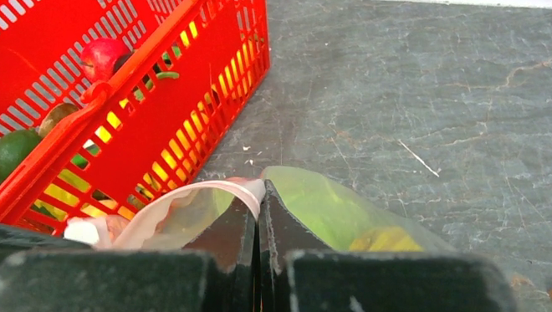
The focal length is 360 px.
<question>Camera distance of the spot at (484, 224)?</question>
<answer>~413 mm</answer>
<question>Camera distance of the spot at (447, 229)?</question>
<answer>~416 mm</answer>
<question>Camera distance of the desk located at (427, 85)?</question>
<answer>~525 mm</answer>
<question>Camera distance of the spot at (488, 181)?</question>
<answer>~437 mm</answer>
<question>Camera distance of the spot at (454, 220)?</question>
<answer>~420 mm</answer>
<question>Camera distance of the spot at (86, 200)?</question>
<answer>~315 mm</answer>
